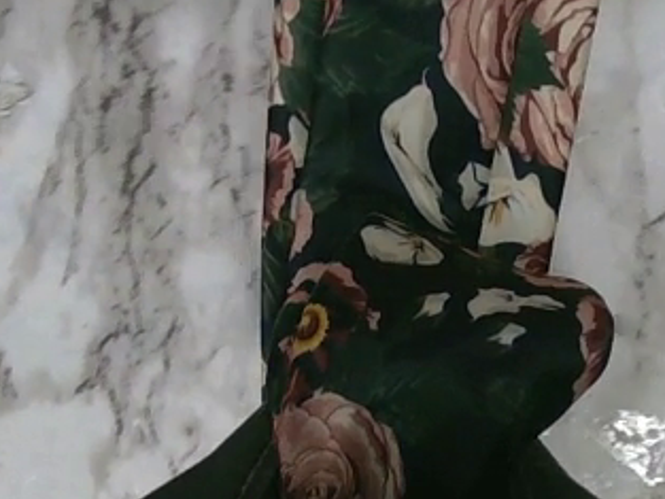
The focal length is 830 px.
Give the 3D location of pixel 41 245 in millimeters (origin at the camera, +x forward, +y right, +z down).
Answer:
(157, -52, 0)

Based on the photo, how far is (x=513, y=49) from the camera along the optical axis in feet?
0.45

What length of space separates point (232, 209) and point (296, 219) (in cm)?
1.5

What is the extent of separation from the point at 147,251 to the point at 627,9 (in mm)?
94

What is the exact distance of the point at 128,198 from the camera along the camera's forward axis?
155 millimetres

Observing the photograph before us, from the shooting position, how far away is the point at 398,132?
138mm

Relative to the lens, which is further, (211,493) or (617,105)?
(617,105)

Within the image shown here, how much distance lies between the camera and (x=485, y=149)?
0.14 metres

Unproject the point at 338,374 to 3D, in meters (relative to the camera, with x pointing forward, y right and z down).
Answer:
(0.107, 0.001, 0.016)

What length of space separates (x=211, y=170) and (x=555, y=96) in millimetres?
61

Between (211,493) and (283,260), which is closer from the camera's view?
(211,493)

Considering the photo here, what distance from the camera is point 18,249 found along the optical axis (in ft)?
0.52

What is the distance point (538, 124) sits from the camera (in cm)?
13.9

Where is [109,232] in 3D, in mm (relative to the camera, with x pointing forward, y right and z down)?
(156, -39, -3)

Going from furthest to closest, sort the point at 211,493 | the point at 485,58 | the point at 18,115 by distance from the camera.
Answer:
the point at 18,115, the point at 485,58, the point at 211,493

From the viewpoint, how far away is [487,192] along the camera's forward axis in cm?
13.9

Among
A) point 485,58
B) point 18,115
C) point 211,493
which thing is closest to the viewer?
point 211,493

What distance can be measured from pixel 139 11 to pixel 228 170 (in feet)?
0.10

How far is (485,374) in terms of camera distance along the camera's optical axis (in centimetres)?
10.4

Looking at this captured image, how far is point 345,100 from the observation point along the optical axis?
0.14m

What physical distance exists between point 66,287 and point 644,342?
105mm

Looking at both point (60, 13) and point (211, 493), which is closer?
point (211, 493)

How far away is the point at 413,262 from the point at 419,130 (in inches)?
1.04
